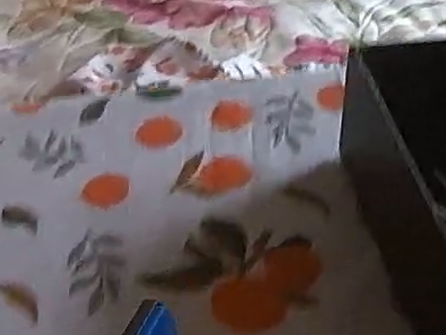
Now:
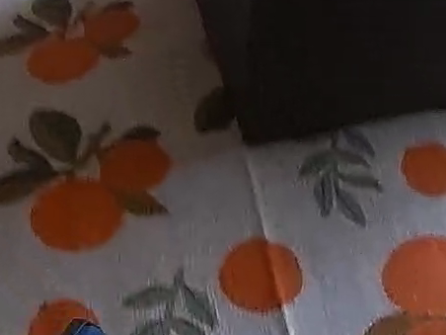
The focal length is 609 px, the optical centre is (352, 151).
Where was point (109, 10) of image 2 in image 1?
[287, 246]
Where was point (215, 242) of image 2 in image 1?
out of view
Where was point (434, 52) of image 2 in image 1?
out of view
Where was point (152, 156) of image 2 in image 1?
out of view
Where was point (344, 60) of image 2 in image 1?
out of view
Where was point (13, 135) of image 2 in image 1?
out of view
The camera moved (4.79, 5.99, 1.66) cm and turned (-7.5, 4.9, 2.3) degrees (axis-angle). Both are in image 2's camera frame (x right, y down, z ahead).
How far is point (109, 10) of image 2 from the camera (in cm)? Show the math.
Same point in image 1: (287, 246)
Lens distortion: too large to triangulate
Depth ≈ 21.2 cm
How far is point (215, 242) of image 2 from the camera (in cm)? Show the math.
Same point in image 1: out of view, so can't triangulate
Depth ≈ 15.6 cm
